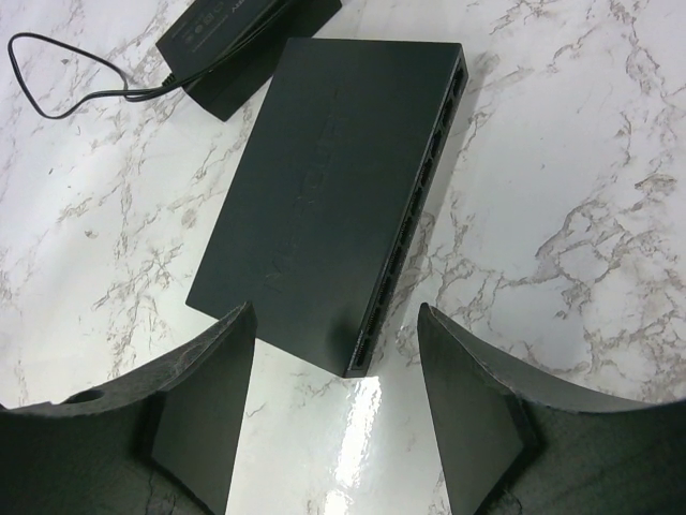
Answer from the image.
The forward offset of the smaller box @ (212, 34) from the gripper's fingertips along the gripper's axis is 18 cm.
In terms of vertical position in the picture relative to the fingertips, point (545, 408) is further down.
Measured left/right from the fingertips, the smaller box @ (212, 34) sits 7 cm to the left.
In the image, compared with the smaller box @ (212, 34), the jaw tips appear lower.
